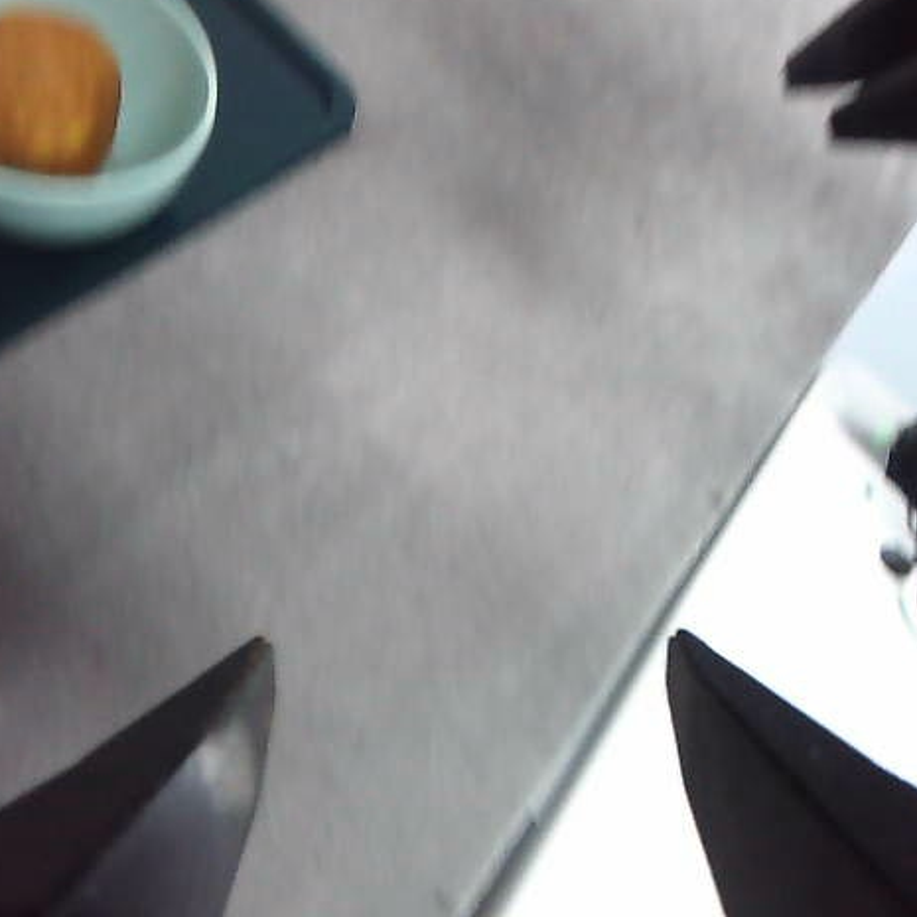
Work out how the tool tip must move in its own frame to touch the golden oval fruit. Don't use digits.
left by sixteen centimetres; up by eight centimetres; forward by twenty-three centimetres
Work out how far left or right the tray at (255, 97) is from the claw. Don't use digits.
left by ten centimetres
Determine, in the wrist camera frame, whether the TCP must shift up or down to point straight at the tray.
up
